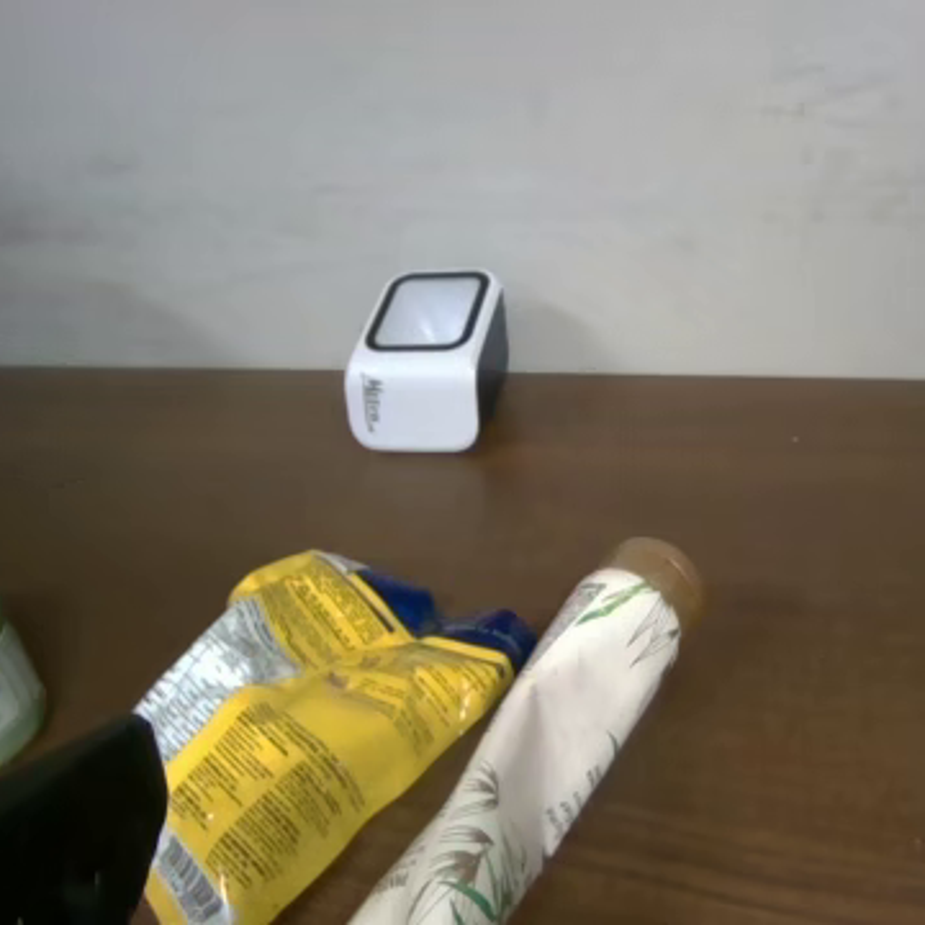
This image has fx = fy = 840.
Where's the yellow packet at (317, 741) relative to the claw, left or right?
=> From what I can see, left.
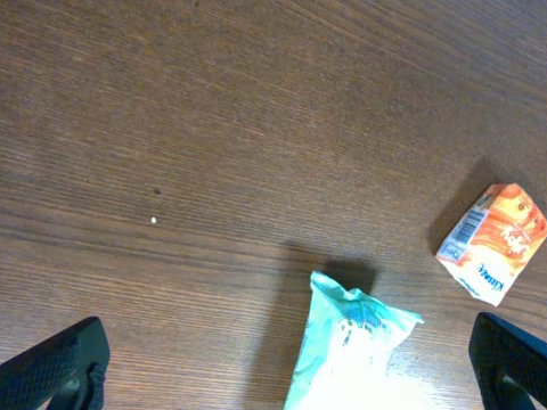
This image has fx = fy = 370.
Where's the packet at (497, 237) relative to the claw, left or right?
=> From what I can see, right.
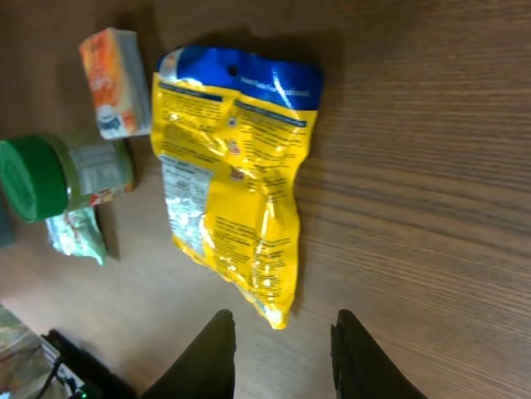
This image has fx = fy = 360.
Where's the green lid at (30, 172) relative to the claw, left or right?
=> From what I can see, left.
